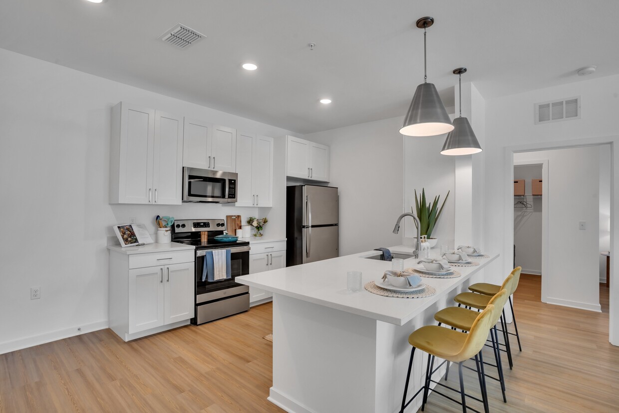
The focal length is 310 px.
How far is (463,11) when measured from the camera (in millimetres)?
2117

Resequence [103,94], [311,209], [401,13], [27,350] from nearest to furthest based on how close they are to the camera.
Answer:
1. [401,13]
2. [27,350]
3. [103,94]
4. [311,209]

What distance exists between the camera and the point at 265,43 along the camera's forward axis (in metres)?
2.56

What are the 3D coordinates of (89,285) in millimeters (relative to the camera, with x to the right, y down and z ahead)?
(-2260, 809, 3213)

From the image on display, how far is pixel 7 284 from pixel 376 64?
3849mm

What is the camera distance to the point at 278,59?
2.83 metres

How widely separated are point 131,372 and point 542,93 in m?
4.80

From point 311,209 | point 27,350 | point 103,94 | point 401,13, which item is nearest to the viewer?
point 401,13

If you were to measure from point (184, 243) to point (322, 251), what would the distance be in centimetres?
200

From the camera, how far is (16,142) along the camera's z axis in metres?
2.80

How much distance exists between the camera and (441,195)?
3656mm

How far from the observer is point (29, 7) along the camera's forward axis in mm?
2125

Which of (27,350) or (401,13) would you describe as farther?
(27,350)

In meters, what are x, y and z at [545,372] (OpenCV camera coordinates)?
(1.85, 1.30, 2.45)

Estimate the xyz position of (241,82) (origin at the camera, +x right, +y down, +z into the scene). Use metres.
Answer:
(-0.72, -1.33, 3.34)

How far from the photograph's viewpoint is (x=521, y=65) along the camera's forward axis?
289cm

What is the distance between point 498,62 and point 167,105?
3.59m

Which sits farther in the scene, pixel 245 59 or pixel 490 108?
pixel 490 108

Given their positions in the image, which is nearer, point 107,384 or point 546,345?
point 107,384

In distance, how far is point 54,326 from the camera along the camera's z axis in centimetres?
300

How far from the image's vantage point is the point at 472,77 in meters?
3.15

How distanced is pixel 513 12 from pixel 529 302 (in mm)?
3789

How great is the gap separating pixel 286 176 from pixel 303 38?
7.48 ft
